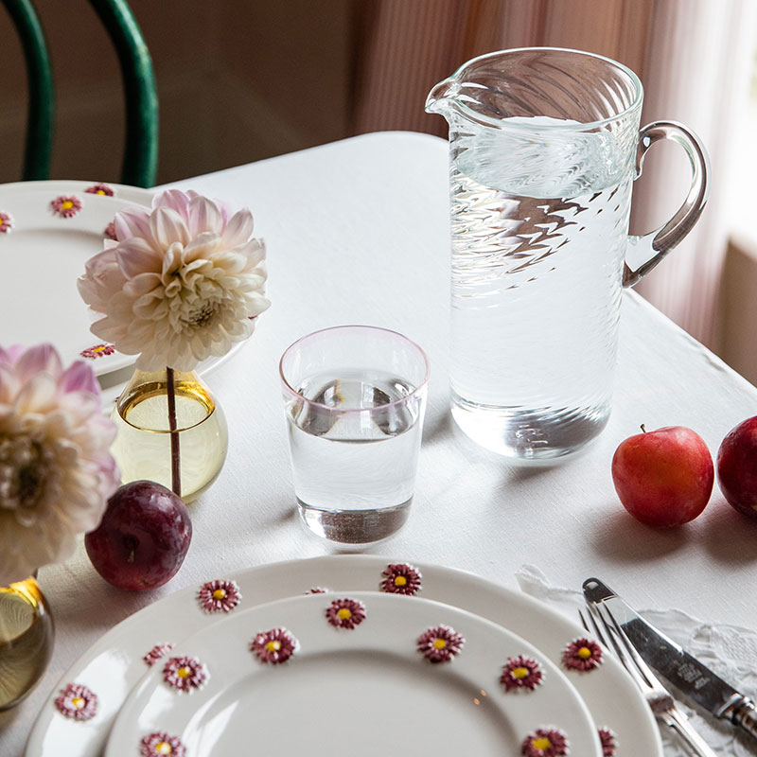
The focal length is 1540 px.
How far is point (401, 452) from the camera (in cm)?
82.5
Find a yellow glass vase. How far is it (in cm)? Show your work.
Pixel: (164, 442)
Edge pixels: (132, 376), (206, 487)
Size in pixels = √((206 − 132)² + (487 − 376)²) = 133 px
Actual size ≈ 7.4 cm
Distance = focal length × actual size / size in pixels = 1540 × 7.4 / 133 = 85.7 cm
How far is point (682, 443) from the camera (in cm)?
85.2
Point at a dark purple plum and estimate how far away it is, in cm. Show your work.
Pixel: (140, 536)
Edge pixels: (114, 585), (167, 489)
Size in pixels = √((167 − 114)² + (585 − 489)²) = 110 px
Actual size ≈ 5.6 cm
Distance = focal length × actual size / size in pixels = 1540 × 5.6 / 110 = 78.4 cm
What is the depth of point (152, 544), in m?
0.79
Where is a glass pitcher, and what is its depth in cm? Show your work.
Pixel: (545, 240)
Edge pixels: (525, 462), (562, 50)
Size in pixels = √((562 − 525)² + (462 − 50)²) = 414 px
Actual size ≈ 23.4 cm
Distance = focal length × actual size / size in pixels = 1540 × 23.4 / 414 = 87.0 cm
